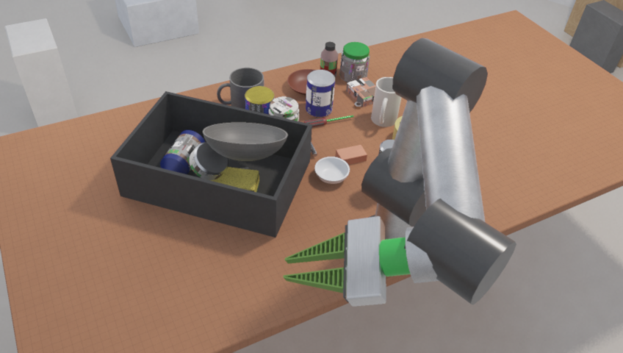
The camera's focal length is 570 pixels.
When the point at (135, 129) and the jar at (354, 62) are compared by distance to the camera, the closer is the point at (135, 129).
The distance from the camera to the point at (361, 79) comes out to 1.7 m.
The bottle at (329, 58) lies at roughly 1.6 m from the camera.
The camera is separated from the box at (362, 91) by 1.6 m.
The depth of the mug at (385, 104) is 1.5 m.
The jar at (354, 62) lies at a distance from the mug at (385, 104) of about 0.2 m.
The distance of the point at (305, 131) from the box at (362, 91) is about 0.3 m.
